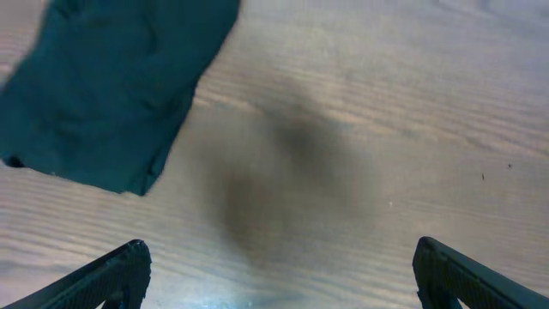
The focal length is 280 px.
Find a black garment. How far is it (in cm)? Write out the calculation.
Position in the image: (112, 86)
Opposite edges: (37, 40), (187, 113)
Size in the image = √((187 − 37)² + (113 − 40)²) = 167 px
Actual size ≈ 16.8 cm
Depth = focal length × actual size ÷ size in the image = 280 × 16.8 ÷ 167 = 28.2 cm
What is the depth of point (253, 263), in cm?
26.2
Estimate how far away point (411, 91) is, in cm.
34.8
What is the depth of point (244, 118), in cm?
31.8
